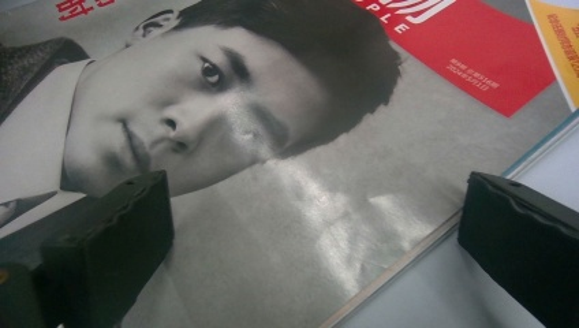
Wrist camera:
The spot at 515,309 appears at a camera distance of 7.7cm.
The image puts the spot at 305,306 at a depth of 8.9cm.
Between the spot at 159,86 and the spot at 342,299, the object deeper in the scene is the spot at 159,86.
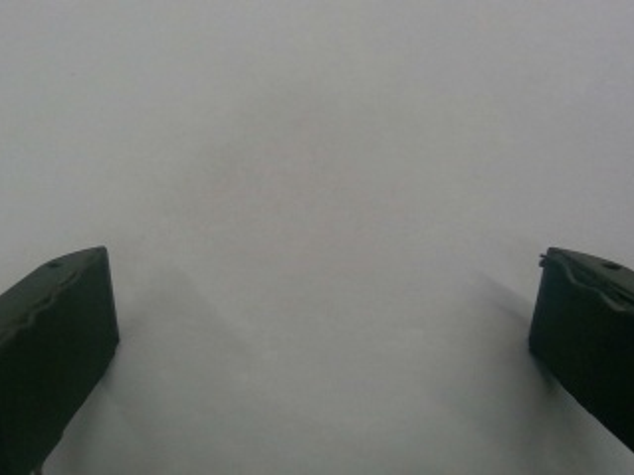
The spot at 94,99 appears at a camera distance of 12.6cm.
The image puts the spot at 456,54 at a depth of 14.4cm.
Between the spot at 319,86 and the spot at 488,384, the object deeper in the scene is the spot at 319,86.
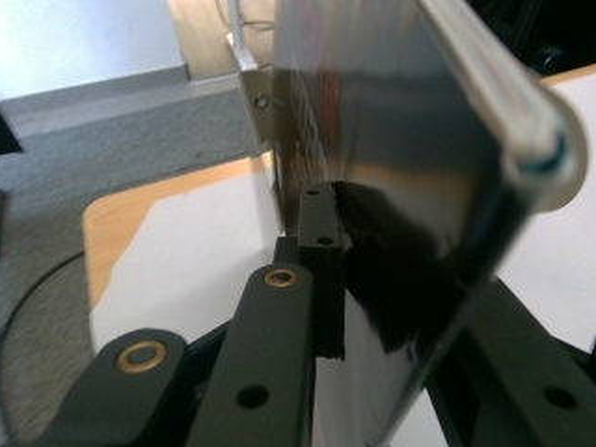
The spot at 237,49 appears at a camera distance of 187.6cm.
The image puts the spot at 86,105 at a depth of 164.7cm.
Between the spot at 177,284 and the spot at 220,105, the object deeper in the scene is the spot at 220,105.
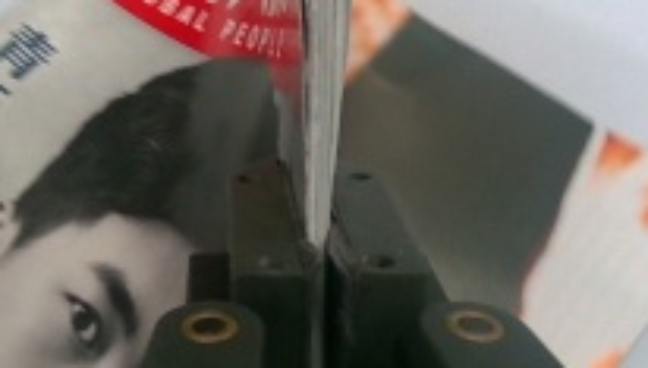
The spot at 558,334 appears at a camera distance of 18.8cm.
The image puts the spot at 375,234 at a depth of 8.8cm.
